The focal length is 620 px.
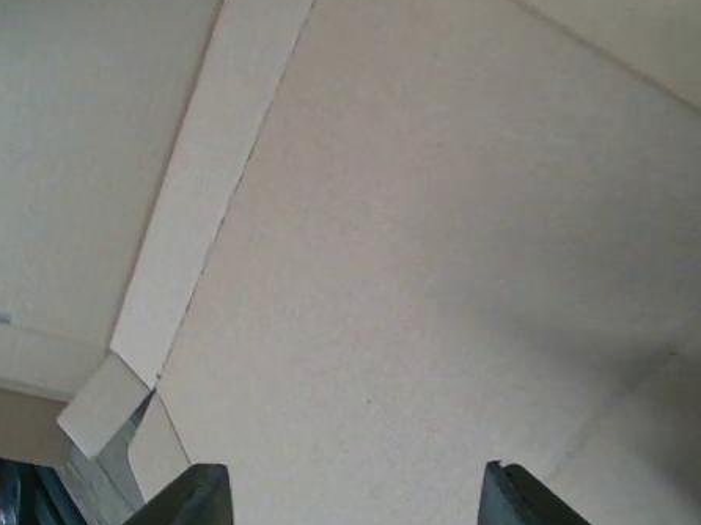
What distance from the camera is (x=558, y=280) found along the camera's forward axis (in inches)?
4.77

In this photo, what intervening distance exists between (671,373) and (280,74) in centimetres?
13.8

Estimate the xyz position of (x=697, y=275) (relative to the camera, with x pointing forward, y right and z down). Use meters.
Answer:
(0.103, 0.058, 0.002)

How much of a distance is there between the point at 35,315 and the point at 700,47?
0.857 ft

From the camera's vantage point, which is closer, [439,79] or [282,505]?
[439,79]

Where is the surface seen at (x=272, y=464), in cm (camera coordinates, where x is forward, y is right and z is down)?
(19.3, -2.5, 6.4)

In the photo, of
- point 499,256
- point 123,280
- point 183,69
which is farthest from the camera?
point 123,280

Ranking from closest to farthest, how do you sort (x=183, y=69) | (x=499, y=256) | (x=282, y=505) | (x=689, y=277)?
(x=689, y=277), (x=499, y=256), (x=282, y=505), (x=183, y=69)

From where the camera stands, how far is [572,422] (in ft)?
0.389

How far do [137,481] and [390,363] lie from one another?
17.0 centimetres

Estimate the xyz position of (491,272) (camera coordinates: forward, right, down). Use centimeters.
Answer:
(13.3, 3.0, 0.2)

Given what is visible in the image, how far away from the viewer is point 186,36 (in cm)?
22.5

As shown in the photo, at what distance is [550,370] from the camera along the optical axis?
0.122m

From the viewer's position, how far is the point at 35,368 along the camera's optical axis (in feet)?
0.920

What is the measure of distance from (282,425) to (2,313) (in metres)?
0.150

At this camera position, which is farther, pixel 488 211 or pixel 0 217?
pixel 0 217

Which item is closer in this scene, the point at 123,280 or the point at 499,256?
the point at 499,256

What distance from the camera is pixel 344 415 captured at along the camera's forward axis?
0.167 metres

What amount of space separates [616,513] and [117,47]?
211 mm

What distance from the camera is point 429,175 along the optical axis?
0.480 ft

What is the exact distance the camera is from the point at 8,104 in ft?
0.716

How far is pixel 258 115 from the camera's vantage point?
19.9 centimetres

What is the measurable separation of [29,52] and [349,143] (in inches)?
4.98
